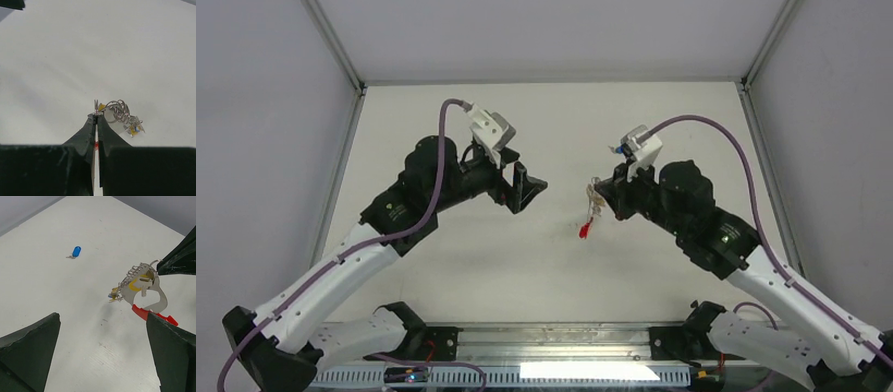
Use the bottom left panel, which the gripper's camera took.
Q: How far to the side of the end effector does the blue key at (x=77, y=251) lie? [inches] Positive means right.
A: -3.7
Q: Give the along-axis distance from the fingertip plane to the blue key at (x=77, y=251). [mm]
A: 385
